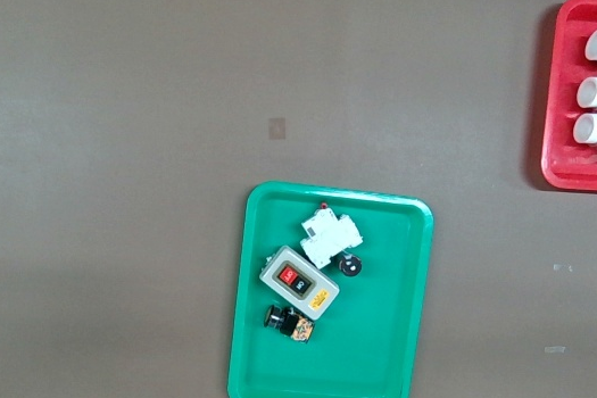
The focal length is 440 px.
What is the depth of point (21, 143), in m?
0.611
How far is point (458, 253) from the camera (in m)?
0.650
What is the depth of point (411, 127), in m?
0.628
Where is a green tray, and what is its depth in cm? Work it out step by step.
Location: (358, 355)
Edge pixels: (238, 293), (420, 313)
Apparent size = √((420 − 238)² + (313 − 293)²) = 183 px
Real size ≈ 26.3 cm
Depth = focal length × real size / apparent size = 440 × 26.3 / 183 = 63.2 cm
